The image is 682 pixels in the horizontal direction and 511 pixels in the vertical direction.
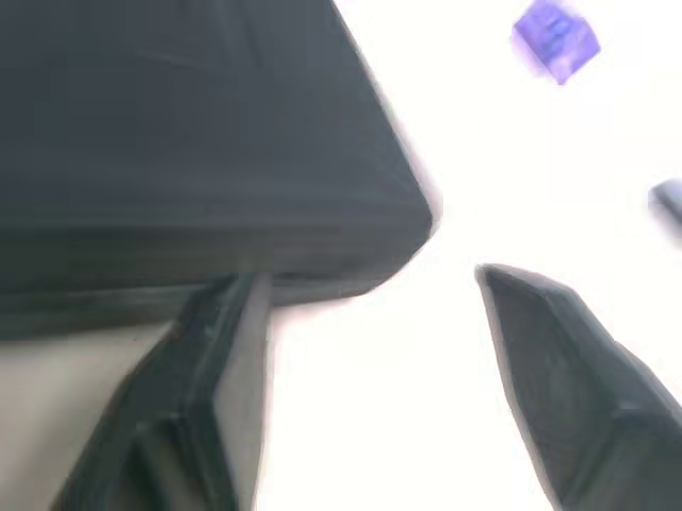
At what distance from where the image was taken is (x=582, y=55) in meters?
0.471

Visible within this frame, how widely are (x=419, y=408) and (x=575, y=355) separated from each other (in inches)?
4.37

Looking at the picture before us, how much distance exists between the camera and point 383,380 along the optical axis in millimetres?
167

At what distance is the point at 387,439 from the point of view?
0.503 feet

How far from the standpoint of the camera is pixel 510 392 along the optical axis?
3.35 inches

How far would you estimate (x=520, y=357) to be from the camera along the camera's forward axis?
0.264 feet

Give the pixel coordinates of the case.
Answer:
(214,139)

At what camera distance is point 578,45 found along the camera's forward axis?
47.3cm

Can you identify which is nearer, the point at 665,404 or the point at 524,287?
the point at 665,404

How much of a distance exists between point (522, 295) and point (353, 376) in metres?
0.096

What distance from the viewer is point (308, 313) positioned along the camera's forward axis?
16.6 centimetres

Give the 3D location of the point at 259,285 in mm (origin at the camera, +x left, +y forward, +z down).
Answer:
(17, 88, 6)

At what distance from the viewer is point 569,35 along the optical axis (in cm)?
47.9

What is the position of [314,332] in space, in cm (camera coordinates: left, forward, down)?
(1.1, 16.4, 2.9)

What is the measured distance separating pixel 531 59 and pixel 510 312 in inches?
21.11

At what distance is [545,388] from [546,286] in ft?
0.059
